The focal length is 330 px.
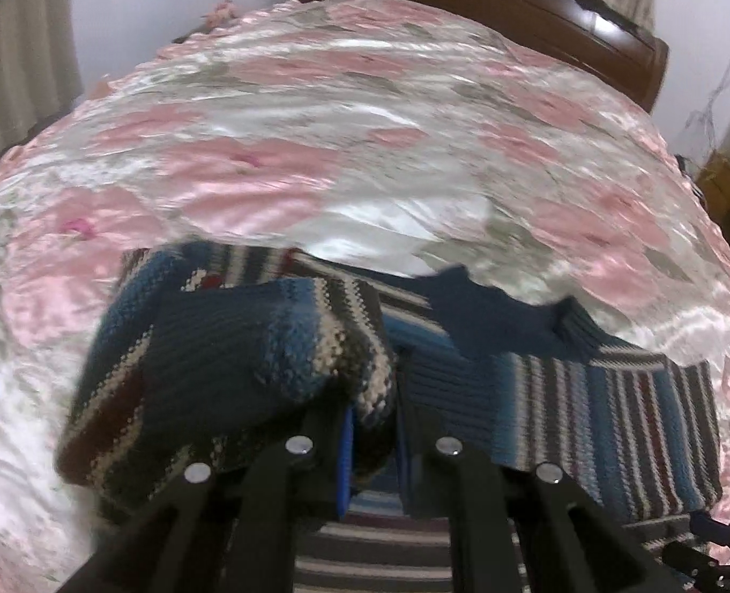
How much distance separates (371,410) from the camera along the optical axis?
90 millimetres

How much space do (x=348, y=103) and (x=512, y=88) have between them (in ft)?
1.761

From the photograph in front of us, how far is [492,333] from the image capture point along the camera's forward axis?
0.253 m

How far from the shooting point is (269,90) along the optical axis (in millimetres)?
450

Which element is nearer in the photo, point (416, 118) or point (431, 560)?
point (431, 560)

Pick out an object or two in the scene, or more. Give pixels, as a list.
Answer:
- dark wooden headboard (478, 0)

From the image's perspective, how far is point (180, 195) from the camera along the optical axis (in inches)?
11.00

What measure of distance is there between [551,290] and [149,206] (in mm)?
413

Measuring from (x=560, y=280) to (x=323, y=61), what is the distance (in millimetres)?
618

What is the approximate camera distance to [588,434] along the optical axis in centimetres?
20.4

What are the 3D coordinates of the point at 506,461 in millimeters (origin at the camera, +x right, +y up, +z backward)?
(95, -110, -187)

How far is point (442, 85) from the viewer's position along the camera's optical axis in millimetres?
585

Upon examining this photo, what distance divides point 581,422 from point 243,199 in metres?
0.358

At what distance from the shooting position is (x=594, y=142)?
592 millimetres

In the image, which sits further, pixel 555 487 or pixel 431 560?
pixel 431 560

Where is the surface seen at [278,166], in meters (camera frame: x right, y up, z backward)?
(-0.093, 0.140, -0.328)

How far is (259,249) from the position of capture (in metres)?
0.252
